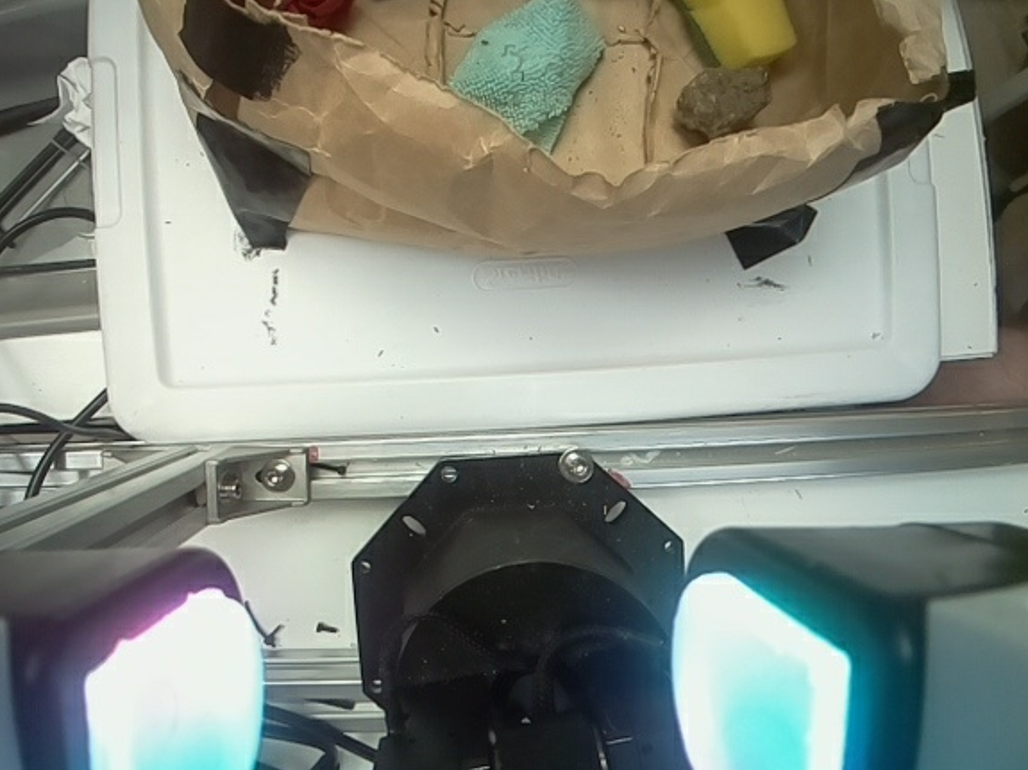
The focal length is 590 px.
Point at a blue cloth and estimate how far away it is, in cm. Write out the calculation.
Location: (528, 58)
Endpoints: (487, 27), (579, 86)
Size in the image = sqrt((579 - 487)^2 + (86 - 27)^2) = 109 px
Physical size ≈ 4.9 cm
Distance = focal length * physical size / size in the image = 590 * 4.9 / 109 = 26.5 cm
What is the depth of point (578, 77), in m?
0.266
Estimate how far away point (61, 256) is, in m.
0.338
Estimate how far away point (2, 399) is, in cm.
33.2
